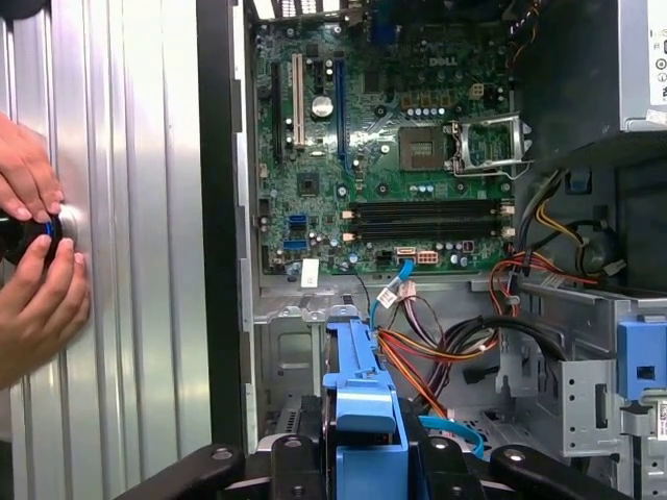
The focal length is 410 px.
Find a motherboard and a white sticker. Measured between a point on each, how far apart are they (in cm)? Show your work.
Motherboard: at (362, 193), depth: about 39.8 cm
White sticker: at (311, 265), depth: about 34.4 cm
Difference in the image plane: about 8.2 cm
Depth difference = 39.8 - 34.4 = 5.4 cm
Total distance = sqrt(difference in the image plane^2 + depth difference^2) = sqrt(8.2^2 + 5.4^2) = 9.8 cm
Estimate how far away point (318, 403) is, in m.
0.141
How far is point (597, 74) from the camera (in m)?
0.275
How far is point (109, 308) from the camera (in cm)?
42.2
